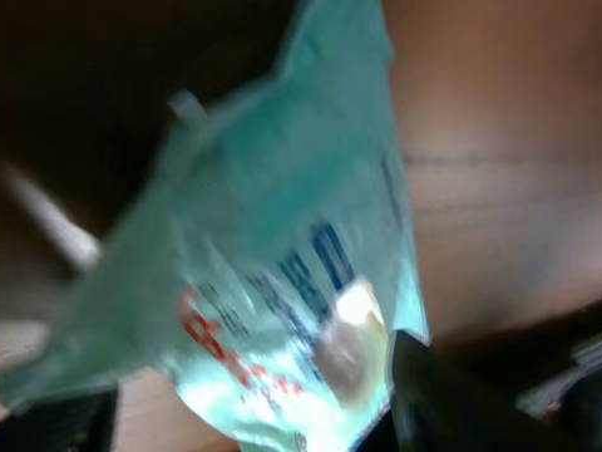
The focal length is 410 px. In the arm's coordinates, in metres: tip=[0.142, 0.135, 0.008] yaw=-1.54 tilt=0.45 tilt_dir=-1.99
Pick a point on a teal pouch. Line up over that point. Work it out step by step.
Teal pouch: at (272, 239)
Going straight down, the gripper lands at: (242, 373)
Gap right in the picture ~ 0.000 m
Gap up in the picture ~ 0.046 m
Picture right, in the arm's axes = (cos(yaw), sin(yaw)) = (cos(-1.54), sin(-1.54)) = (0.031, -1.000)
Picture up, in the arm's axes = (-sin(yaw), cos(yaw)) = (1.000, 0.031)
Move = gap right * picture right + gap up * picture up = 0.000 * (0.031, -1.000) + 0.046 * (1.000, 0.031) = (0.046, 0.001) m
Goal = tip + move = (0.142, 0.135) + (0.046, 0.001) = (0.188, 0.136) m
Distance to move = sqrt(0.046**2 + 0.001**2) = 0.046 m
Lined up already (within 0.02 m)? 0.046 >= 0.02, so no
